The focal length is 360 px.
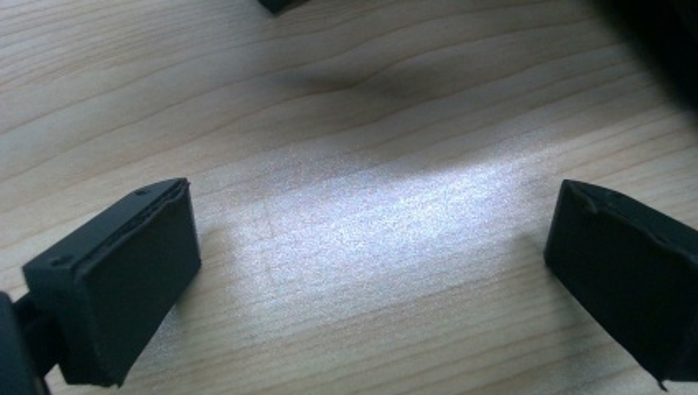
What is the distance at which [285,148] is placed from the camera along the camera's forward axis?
0.111 meters

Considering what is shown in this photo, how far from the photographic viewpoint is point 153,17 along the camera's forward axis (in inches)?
5.13

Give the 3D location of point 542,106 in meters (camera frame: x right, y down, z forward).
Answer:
(0.064, -0.030, 0.118)

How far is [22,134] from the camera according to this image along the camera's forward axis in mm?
111

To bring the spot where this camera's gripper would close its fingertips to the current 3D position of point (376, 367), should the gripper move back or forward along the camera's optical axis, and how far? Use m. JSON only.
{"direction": "back", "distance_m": 0.023}

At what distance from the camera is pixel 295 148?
11.1 cm

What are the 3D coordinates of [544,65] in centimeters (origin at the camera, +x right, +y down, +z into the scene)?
(6.8, -4.7, 12.5)

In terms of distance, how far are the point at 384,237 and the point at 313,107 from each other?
4.8 centimetres

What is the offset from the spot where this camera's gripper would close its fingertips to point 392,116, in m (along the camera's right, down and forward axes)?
(0.004, -0.028, 0.004)

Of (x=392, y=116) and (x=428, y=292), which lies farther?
(x=392, y=116)

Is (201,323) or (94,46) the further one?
(94,46)

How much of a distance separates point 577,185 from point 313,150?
0.070 m

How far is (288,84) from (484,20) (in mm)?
77

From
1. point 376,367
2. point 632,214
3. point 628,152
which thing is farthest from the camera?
point 628,152

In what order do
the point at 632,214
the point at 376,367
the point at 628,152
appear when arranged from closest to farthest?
the point at 632,214 < the point at 376,367 < the point at 628,152

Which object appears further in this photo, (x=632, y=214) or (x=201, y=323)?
(x=201, y=323)

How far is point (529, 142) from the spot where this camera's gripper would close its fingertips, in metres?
0.051

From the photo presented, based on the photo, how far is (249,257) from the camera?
0.098 metres

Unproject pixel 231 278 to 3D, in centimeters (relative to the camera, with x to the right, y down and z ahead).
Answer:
(-3.2, 2.2, 9.6)

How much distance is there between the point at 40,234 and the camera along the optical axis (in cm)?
10.0

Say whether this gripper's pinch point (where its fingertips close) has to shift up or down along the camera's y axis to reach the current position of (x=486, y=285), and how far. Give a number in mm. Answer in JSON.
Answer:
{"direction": "down", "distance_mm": 22}

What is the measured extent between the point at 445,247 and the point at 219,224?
0.064 metres

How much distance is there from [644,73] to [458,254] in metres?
0.098

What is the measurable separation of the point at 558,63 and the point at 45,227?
171 mm

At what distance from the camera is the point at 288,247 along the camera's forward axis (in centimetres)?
9.9

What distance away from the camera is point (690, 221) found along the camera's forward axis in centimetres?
10.4

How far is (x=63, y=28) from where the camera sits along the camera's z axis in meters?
0.127
